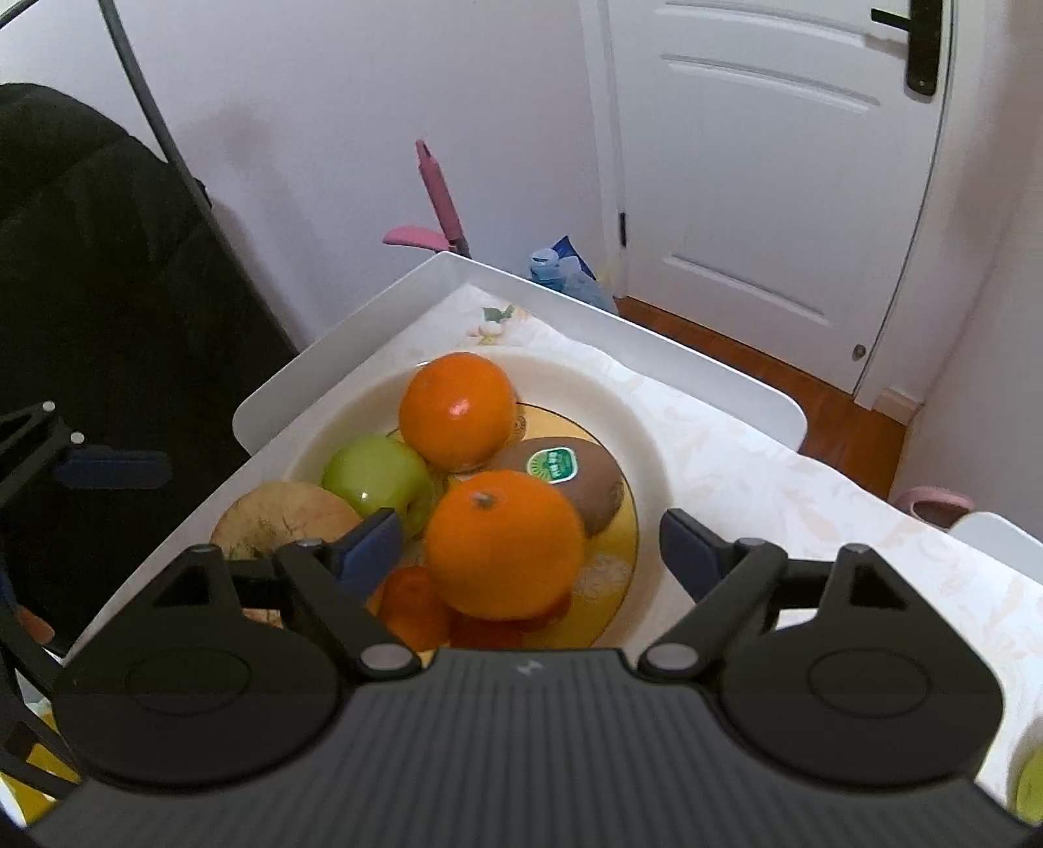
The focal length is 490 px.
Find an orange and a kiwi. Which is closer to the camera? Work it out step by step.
Orange: pixel (457, 410), depth ≈ 22.5 cm
Kiwi: pixel (585, 472), depth ≈ 20.3 cm
Comparison: 20.3 < 22.5
Answer: kiwi
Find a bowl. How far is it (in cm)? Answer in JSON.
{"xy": [559, 387], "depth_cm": 26.2}
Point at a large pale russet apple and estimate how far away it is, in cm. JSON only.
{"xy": [280, 513], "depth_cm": 15.1}
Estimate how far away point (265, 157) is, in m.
0.579
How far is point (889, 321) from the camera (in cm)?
89.3
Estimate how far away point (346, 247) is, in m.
0.769
